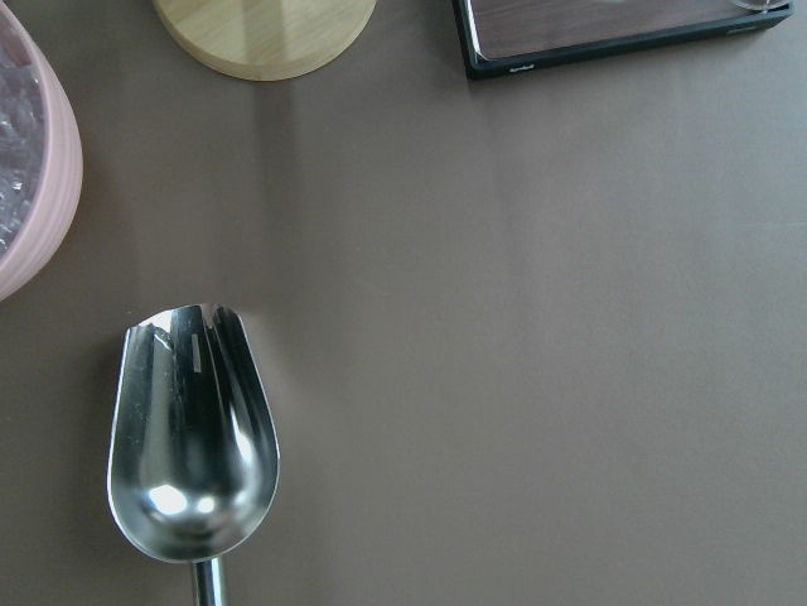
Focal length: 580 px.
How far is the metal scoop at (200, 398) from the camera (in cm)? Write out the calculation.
Real size ≈ 14.7 cm
Opposite edges: (182, 561), (212, 305)
Size in pixels = √((212 - 182)² + (561 - 305)²) = 258 px
Distance from the camera = focal length × real size / size in pixels = 580 × 14.7 / 258 = 33.0 cm
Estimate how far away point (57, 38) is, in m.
0.378
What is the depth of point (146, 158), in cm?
37.5
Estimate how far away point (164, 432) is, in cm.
34.2
